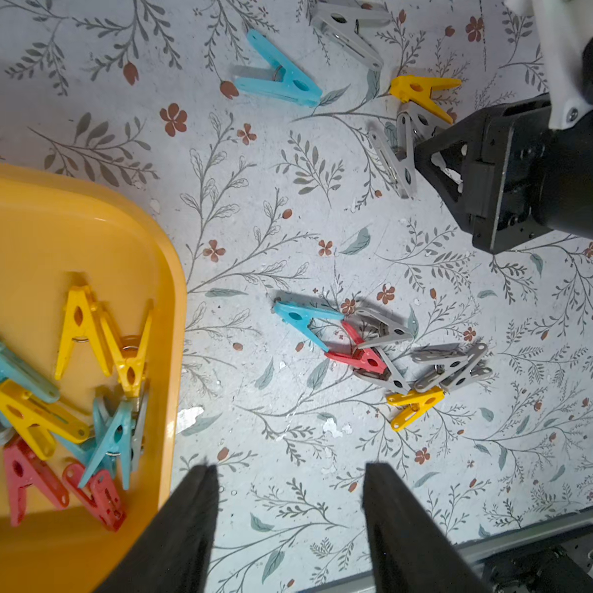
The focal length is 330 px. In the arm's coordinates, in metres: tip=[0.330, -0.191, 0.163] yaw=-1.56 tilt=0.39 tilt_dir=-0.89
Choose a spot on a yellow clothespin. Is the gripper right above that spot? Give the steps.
Yellow clothespin: at (409, 87)
Spot straight below the gripper: (231, 317)
Gap right in the image ≈ 0.136 m
Gap up in the image ≈ 0.153 m
Image right, in the arm's axes = (cos(yaw), sin(yaw)) = (cos(-1.56), sin(-1.56)) = (0.011, -1.000)
Image up, in the arm's axes = (-sin(yaw), cos(yaw)) = (1.000, 0.011)
Move = gap right · image right + gap up · image up = 0.136 · (0.011, -1.000) + 0.153 · (1.000, 0.011) = (0.154, -0.134) m
New position = tip + move = (0.330, -0.191) + (0.154, -0.134) = (0.484, -0.325) m
Distance to move = √(0.154² + (-0.134)²) = 0.204 m
Lined up (within 0.02 m)? 0.204 ≥ 0.02, so no
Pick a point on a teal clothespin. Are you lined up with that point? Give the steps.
Teal clothespin: at (297, 316)
Spot straight below the gripper: (231, 317)
Gap right in the image ≈ 0.049 m
Gap up in the image ≈ -0.003 m
Image right, in the arm's axes = (cos(yaw), sin(yaw)) = (cos(-1.56), sin(-1.56)) = (0.011, -1.000)
Image up, in the arm's axes = (-sin(yaw), cos(yaw)) = (1.000, 0.011)
Move = gap right · image right + gap up · image up = 0.049 · (0.011, -1.000) + (-0.003) · (1.000, 0.011) = (-0.002, -0.049) m
New position = tip + move = (0.330, -0.191) + (-0.002, -0.049) = (0.328, -0.240) m
Distance to move = √((-0.002)² + (-0.049)²) = 0.049 m
Lined up (within 0.02 m)? 0.049 ≥ 0.02, so no
